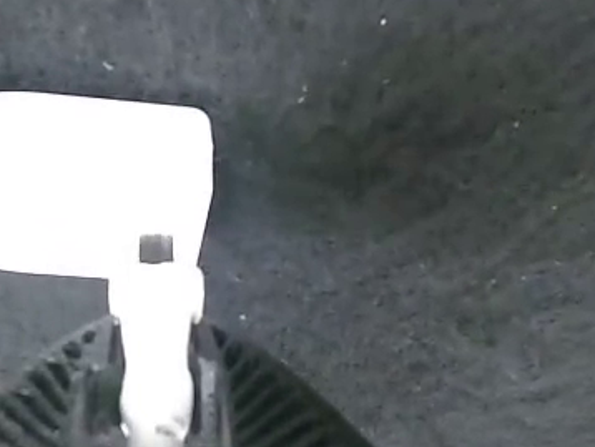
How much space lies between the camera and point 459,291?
0.167 metres

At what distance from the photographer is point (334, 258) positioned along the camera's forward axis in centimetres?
16.0

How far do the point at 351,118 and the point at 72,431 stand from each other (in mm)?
74

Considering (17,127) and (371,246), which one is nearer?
(17,127)

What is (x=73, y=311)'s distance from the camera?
167 mm

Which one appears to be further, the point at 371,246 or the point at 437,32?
the point at 371,246

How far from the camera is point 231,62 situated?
13.0 cm

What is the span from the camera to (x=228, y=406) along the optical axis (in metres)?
0.107

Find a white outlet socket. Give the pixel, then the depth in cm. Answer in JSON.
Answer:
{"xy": [68, 185], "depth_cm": 12.9}

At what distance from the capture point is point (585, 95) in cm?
13.8

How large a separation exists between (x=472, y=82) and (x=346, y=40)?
2.3 centimetres

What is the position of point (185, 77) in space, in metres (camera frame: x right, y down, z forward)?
(-0.020, -0.026, 0.132)

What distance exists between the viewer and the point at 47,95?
0.132 m

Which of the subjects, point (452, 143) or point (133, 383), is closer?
point (133, 383)

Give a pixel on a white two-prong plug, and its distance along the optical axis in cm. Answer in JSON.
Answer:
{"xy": [158, 427], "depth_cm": 11.8}

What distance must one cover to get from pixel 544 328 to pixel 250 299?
65 millimetres

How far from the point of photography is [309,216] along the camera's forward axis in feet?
0.500

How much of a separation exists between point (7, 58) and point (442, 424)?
13.7 cm

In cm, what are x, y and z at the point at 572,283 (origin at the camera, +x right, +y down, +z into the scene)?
(5.7, 1.3, 16.6)
